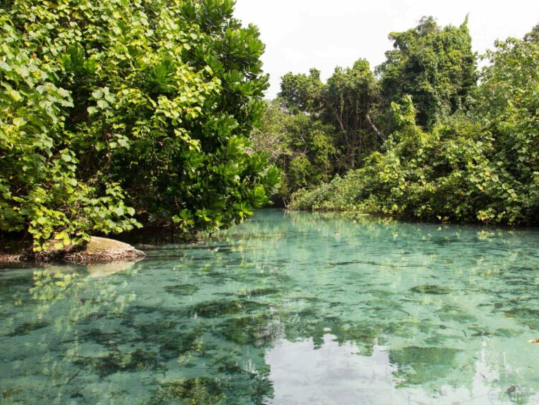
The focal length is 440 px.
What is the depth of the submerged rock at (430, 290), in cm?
417.6
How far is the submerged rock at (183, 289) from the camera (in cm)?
422.3
